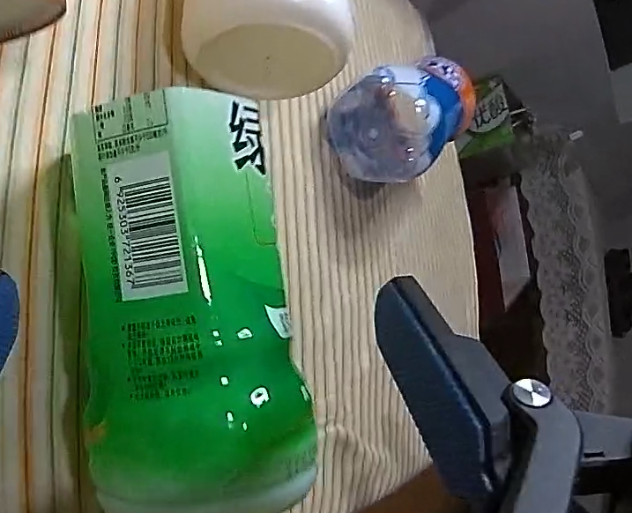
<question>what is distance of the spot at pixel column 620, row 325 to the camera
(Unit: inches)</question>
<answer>Its depth is about 51.8 inches.</answer>
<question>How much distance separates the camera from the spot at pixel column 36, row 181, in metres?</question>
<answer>0.149 metres from the camera.</answer>
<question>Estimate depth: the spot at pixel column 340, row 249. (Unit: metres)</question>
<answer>The camera is 0.296 metres from the spot at pixel column 340, row 249.</answer>
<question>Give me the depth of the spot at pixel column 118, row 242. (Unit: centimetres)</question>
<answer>12.8 centimetres from the camera.</answer>
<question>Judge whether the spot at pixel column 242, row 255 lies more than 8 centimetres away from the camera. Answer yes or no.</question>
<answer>Yes</answer>
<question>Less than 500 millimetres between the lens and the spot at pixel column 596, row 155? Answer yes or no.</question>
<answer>No</answer>
